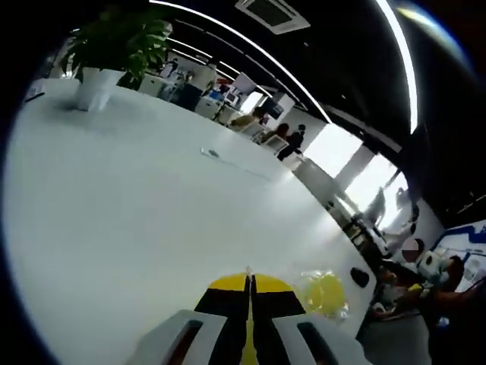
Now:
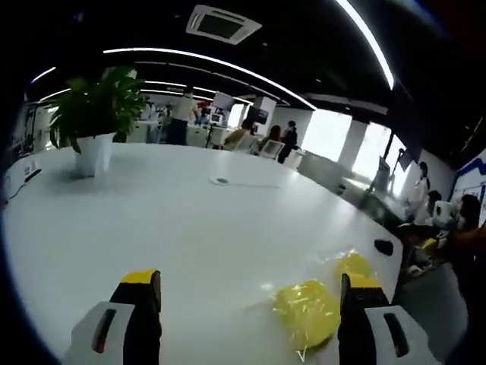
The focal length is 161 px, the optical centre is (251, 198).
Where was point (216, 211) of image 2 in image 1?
[196, 183]
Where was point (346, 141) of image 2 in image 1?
[349, 162]
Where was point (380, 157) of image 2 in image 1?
[381, 188]
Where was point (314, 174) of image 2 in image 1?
[308, 182]
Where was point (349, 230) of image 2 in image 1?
[329, 248]
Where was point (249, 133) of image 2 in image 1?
[258, 121]
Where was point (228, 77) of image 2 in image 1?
[258, 63]
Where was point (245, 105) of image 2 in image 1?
[264, 95]
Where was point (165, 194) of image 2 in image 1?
[150, 149]
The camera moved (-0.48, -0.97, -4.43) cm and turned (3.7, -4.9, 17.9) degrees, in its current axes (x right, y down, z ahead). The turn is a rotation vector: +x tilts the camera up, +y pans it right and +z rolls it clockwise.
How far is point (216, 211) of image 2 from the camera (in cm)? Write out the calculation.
In image 1: (196, 183)
Lens distortion: small
With the camera's turn undone = (196, 183) rotated by (-3.7, 4.9, -17.9) degrees = (211, 209)
Parallax in x = 211 - 216 = -5 px, too small to triangulate
Depth ~ 36.4 cm
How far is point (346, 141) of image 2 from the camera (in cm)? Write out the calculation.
In image 1: (349, 162)
Lens distortion: too large to triangulate
Depth ~ 420.9 cm
